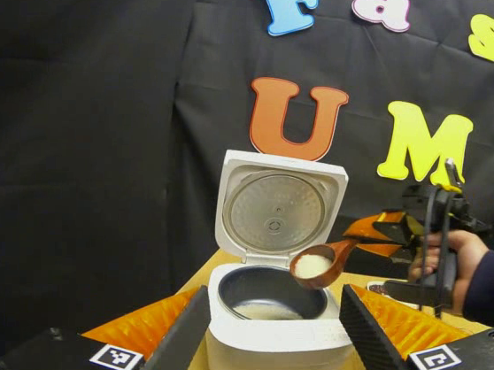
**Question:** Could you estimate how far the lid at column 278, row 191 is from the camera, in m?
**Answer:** 0.485 m.

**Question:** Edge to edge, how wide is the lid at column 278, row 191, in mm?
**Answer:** 217 mm.

